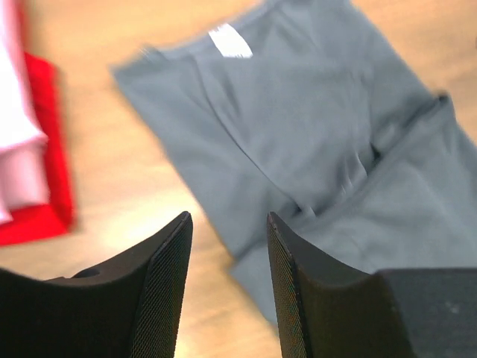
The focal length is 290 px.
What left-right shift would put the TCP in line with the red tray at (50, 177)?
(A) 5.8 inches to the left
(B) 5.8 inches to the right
A

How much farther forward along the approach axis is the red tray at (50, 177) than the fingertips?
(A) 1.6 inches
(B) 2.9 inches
B

